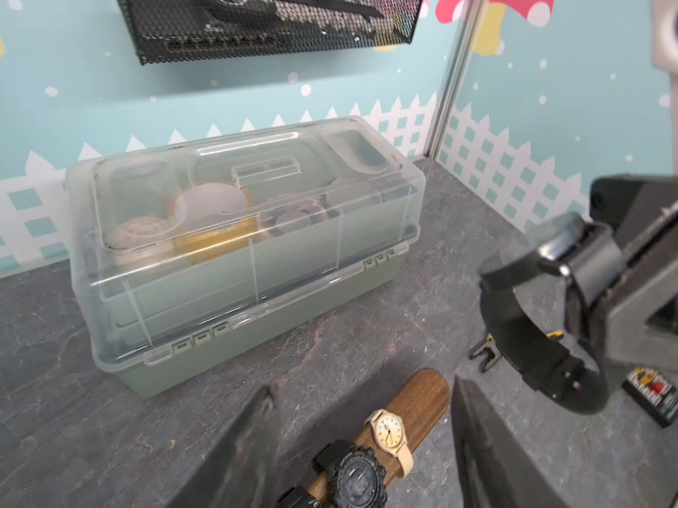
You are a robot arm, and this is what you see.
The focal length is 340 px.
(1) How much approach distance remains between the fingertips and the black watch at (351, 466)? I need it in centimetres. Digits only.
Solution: 11.8
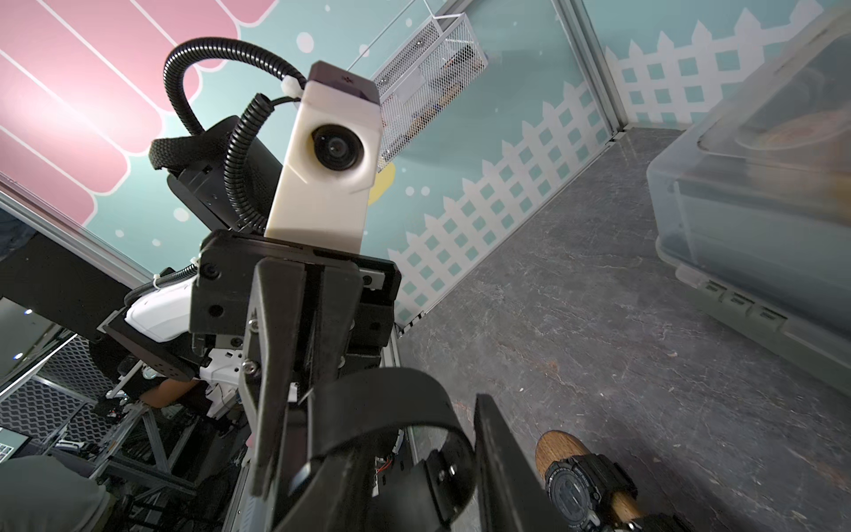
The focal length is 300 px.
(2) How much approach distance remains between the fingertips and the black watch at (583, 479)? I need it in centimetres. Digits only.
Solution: 8.4
